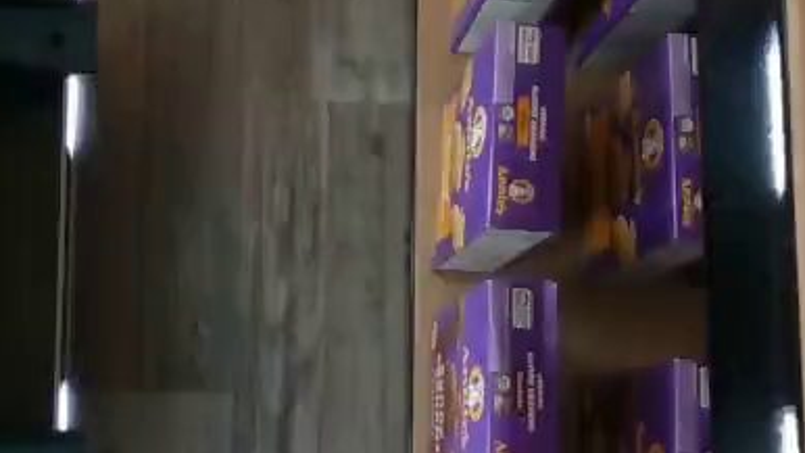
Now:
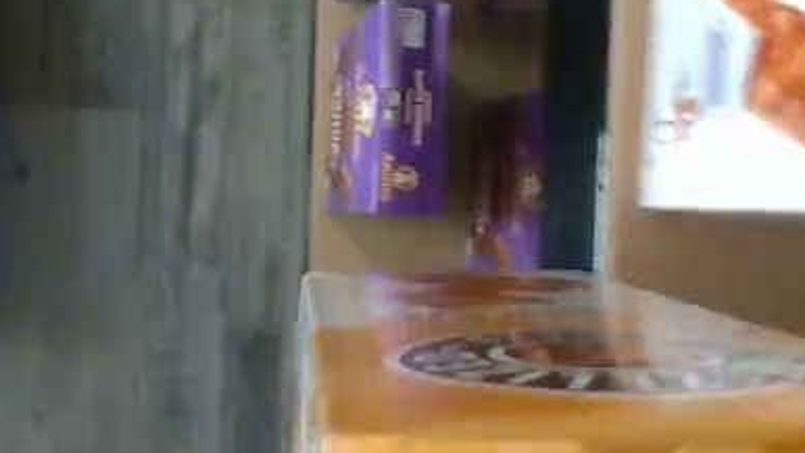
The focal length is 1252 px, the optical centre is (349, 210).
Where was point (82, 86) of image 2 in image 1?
[173, 368]
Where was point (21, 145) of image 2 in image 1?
[112, 433]
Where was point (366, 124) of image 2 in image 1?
[474, 409]
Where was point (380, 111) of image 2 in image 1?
[490, 396]
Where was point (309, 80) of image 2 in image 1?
[406, 356]
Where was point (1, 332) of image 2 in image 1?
out of view
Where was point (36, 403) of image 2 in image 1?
out of view
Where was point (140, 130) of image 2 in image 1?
[233, 413]
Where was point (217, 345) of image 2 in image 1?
out of view
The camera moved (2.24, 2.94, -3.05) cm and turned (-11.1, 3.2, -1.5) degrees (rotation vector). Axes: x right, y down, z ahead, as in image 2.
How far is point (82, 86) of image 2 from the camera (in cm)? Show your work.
Same point in image 1: (173, 368)
Lens distortion: small
With the camera's turn undone = (173, 368) rotated by (11.1, -3.2, 1.5) degrees = (101, 119)
Disparity in y = 119 - 86 = 33 px
Pixels from centre = 119 - 210 = -91 px
Depth = (focal length * move down - pixels from centre * move ahead) / disparity = (1252 * 2.94 - (-91) * (-3.05)) / 33 = (3680.88 - 277.55) / 33 = 3403.33 / 33 = 103.1 cm
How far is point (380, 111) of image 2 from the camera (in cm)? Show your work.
Same point in image 1: (490, 396)
Lens distortion: small
With the camera's turn undone = (490, 396) rotated by (11.1, -3.2, 1.5) degrees = (417, 154)
Disparity in y = 154 - 111 = 43 px
Pixels from centre = 154 - 210 = -56 px
Depth = (focal length * move down - pixels from centre * move ahead) / disparity = (1252 * 2.94 - (-56) * (-3.05)) / 43 = (3680.88 - 170.8) / 43 = 3510.08 / 43 = 81.6 cm
